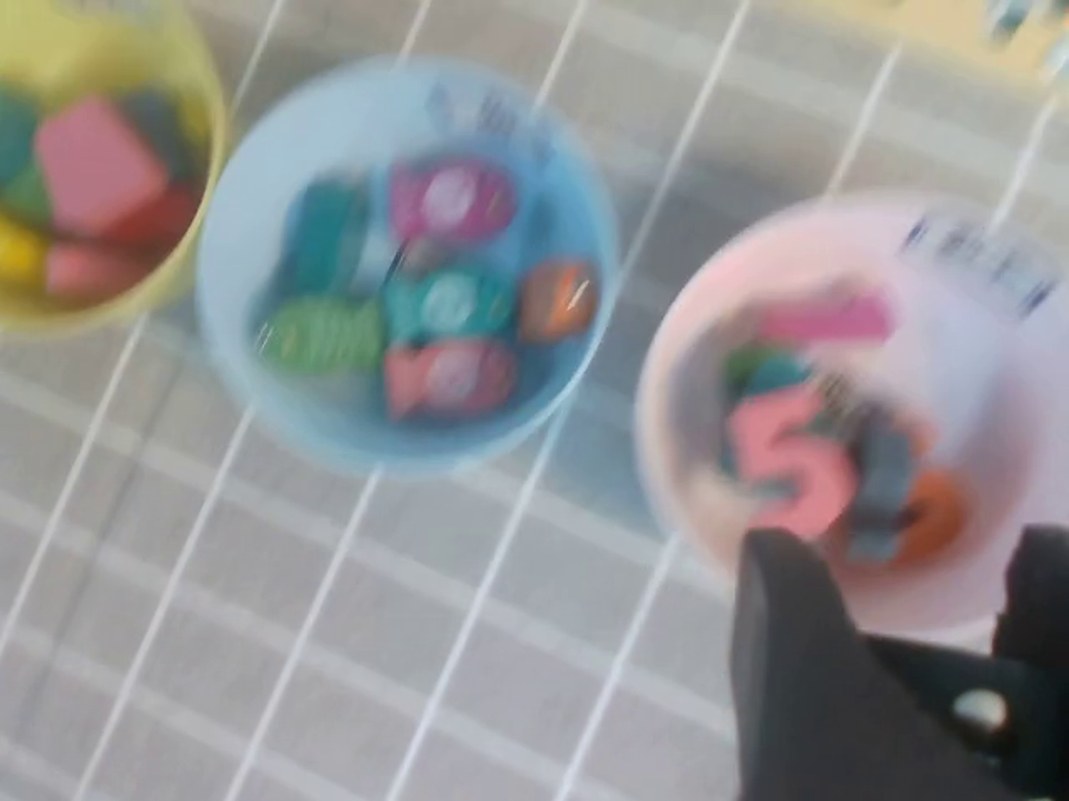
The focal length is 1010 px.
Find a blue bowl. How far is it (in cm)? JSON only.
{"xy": [253, 251], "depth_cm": 30.8}
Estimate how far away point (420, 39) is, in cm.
33.7
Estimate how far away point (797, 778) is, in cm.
6.3
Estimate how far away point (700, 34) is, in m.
0.32
